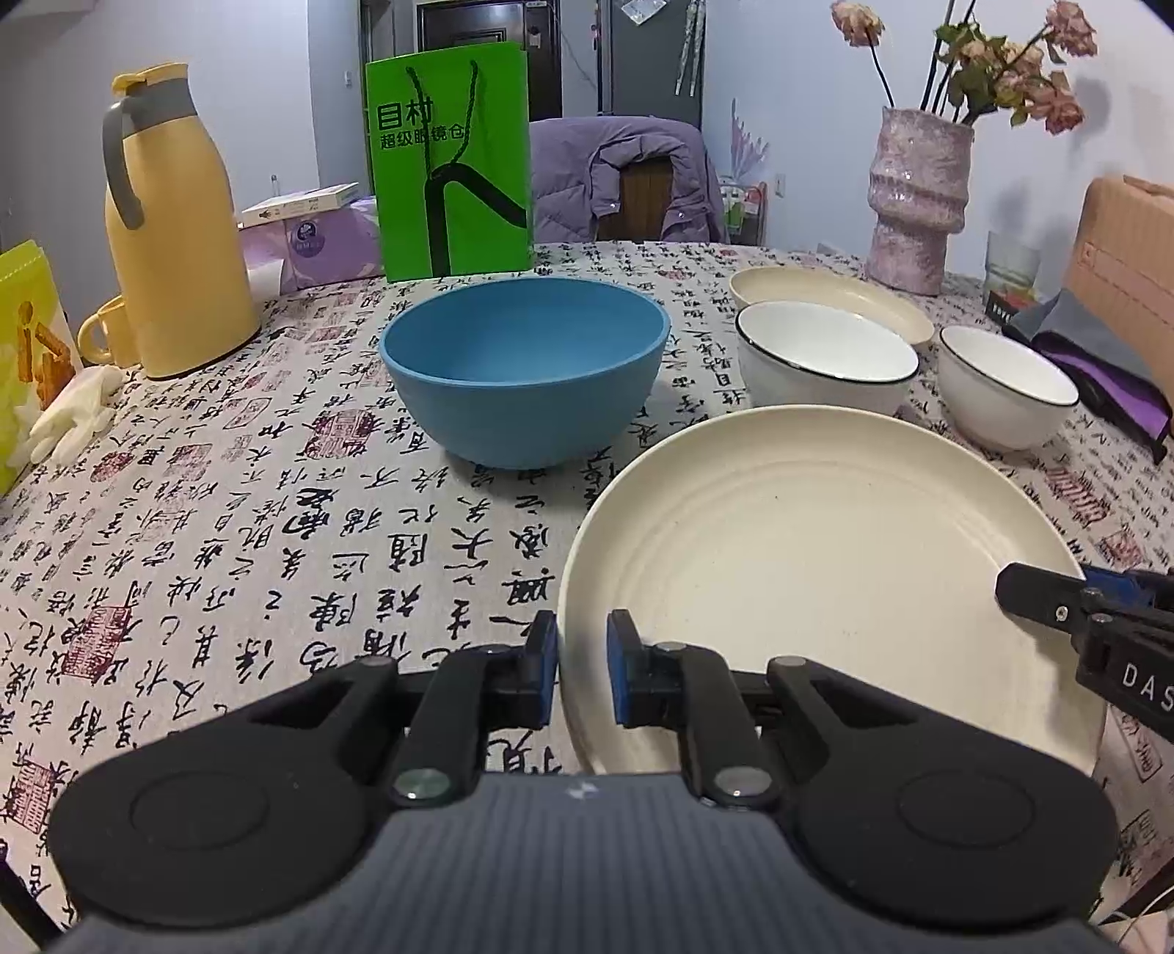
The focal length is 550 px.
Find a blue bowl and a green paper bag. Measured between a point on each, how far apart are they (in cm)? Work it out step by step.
Blue bowl: at (556, 339), depth ≈ 34.5 cm
Green paper bag: at (446, 114), depth ≈ 48.7 cm
Difference in the image plane ≈ 34.2 cm
Depth difference = 48.7 − 34.5 = 14.2 cm
Distance = √(difference in the image plane² + depth difference²) = √(34.2² + 14.2²) = 37.0 cm
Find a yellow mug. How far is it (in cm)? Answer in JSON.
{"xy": [124, 352], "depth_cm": 46.4}
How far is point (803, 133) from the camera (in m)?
1.495
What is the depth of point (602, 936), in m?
0.036
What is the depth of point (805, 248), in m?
1.637
